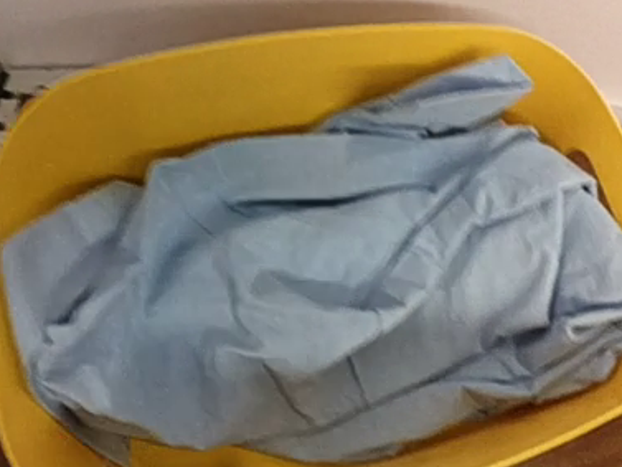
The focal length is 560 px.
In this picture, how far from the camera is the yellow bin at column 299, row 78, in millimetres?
291 mm.

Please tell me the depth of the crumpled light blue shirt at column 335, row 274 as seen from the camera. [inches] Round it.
11 in.

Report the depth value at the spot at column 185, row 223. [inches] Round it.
12 in.

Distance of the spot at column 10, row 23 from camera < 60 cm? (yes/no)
Yes.

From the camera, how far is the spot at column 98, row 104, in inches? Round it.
10 in.

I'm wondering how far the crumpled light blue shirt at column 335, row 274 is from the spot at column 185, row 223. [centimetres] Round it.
8 cm.

